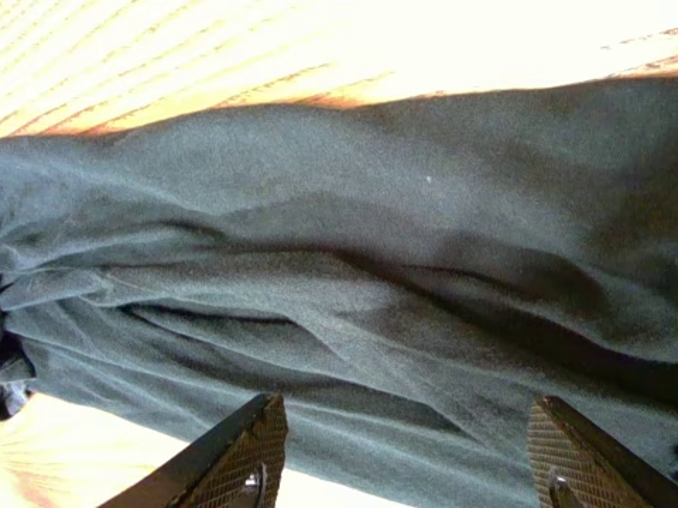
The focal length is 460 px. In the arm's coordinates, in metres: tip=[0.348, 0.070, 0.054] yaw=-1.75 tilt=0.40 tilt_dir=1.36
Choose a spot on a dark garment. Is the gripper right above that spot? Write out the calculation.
Dark garment: at (414, 261)
Going straight down, the gripper lands at: (458, 330)
Gap right in the picture ~ -0.016 m
Gap up in the picture ~ 0.014 m
Picture right, in the arm's axes = (cos(yaw), sin(yaw)) = (cos(-1.75), sin(-1.75)) = (-0.178, -0.984)
Picture up, in the arm's axes = (-sin(yaw), cos(yaw)) = (0.984, -0.178)
Move = gap right * picture right + gap up * picture up = -0.016 * (-0.178, -0.984) + 0.014 * (0.984, -0.178) = (0.017, 0.013) m
Target = tip + move = (0.348, 0.070) + (0.017, 0.013) = (0.365, 0.083) m
Distance to move = sqrt(0.017**2 + 0.013**2) = 0.021 m
Lined up (within 0.02 m)? 0.021 >= 0.02, so no
